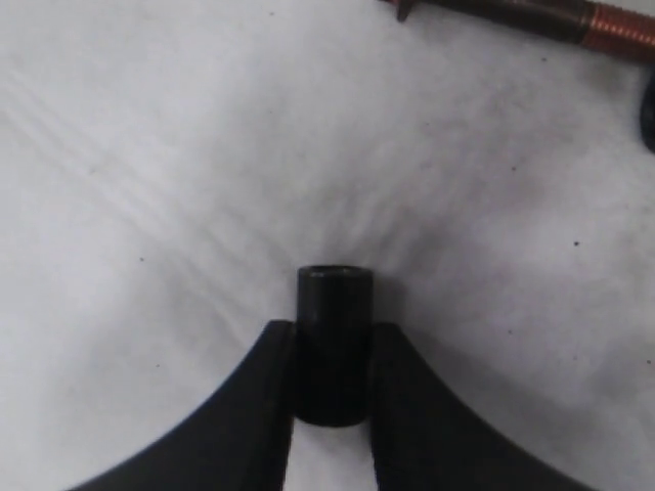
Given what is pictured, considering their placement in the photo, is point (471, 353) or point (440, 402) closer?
point (440, 402)

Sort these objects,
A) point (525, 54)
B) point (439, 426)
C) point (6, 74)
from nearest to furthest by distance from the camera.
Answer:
point (439, 426) < point (525, 54) < point (6, 74)

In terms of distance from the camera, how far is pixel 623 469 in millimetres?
109

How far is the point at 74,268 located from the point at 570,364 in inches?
4.82

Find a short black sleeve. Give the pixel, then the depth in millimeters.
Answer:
(334,343), 107 millimeters

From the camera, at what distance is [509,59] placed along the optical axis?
113 millimetres

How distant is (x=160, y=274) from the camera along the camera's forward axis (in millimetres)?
128

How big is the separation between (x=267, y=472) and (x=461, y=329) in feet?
0.192

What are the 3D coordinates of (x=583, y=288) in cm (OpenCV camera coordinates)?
(5.5, 1.4, 11.0)

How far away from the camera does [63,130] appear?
13.3 centimetres

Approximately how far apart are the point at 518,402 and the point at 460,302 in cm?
2.5

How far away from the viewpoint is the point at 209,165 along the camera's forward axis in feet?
0.412

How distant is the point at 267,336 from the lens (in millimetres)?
105

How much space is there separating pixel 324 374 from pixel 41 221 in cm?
8.6

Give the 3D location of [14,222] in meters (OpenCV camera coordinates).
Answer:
(-0.083, 0.000, 0.136)

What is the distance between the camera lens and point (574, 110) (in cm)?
11.0

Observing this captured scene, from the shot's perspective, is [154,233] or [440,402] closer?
[440,402]

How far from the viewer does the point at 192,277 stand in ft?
0.416
